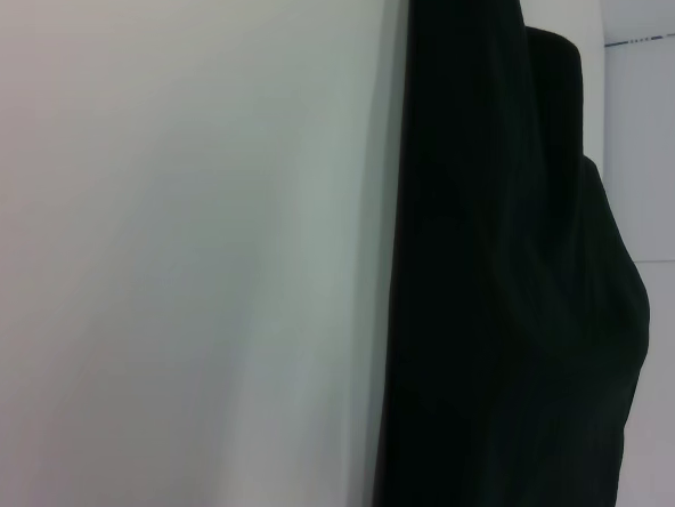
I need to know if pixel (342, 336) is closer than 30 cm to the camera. Yes
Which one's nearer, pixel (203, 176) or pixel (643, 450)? Pixel (203, 176)
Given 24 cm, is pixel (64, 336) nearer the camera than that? Yes
